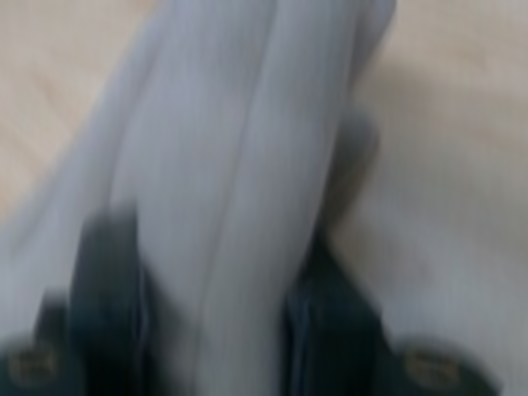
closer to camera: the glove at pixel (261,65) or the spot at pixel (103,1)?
The glove at pixel (261,65) is nearer.

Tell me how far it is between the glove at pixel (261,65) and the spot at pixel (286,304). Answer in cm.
Close to 3.1 cm.

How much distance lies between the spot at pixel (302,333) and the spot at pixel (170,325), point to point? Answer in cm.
They're about 1.8 cm apart.

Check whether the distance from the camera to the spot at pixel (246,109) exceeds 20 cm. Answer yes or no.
No.

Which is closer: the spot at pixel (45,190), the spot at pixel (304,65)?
That's the spot at pixel (304,65).

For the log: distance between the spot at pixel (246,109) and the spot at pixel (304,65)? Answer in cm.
Around 0.9 cm, point to point.

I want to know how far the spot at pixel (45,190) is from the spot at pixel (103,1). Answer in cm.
It comes to 8.4 cm.

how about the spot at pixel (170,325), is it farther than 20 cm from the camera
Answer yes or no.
No.

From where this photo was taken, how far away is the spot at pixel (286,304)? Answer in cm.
Close to 8.4 cm.

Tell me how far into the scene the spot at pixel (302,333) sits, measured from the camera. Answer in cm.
I'd say 8.0 cm.

